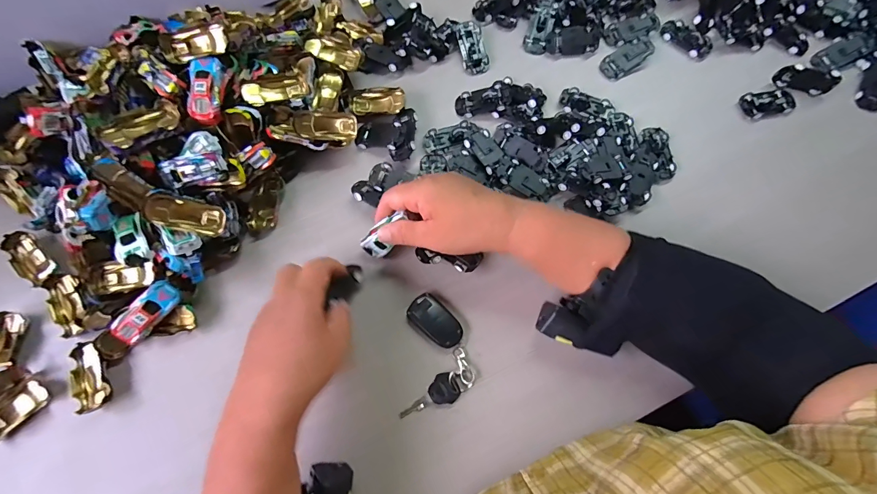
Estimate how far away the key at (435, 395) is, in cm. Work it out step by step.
Edge pixels: (401, 419), (449, 371)
Physical span ≈ 6.2 cm
Span in the image = √((449 − 401)² + (419 − 371)²) = 68 px
Focal length ≈ 390 px
Depth = focal length × physical span / span in the image = 390 × 6.2 / 68 = 35.6 cm
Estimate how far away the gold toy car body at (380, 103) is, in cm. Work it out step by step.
Edge pixels: (348, 102), (405, 100)
Physical span ≈ 6.6 cm
Span in the image = √((405 − 348)² + (102 − 100)²) = 57 px
Depth = focal length × physical span / span in the image = 390 × 6.6 / 57 = 45.2 cm
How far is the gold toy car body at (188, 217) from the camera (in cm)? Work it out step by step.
Edge pixels: (143, 204), (226, 225)
Physical span ≈ 8.0 cm
Span in the image = √((226 − 143)² + (225 − 204)²) = 86 px
Depth = focal length × physical span / span in the image = 390 × 8.0 / 86 = 36.3 cm
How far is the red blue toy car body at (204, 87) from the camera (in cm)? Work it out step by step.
Edge pixels: (210, 56), (206, 125)
Physical span ≈ 6.7 cm
Span in the image = √((210 − 206)² + (125 − 56)²) = 69 px
Depth = focal length × physical span / span in the image = 390 × 6.7 / 69 = 37.9 cm
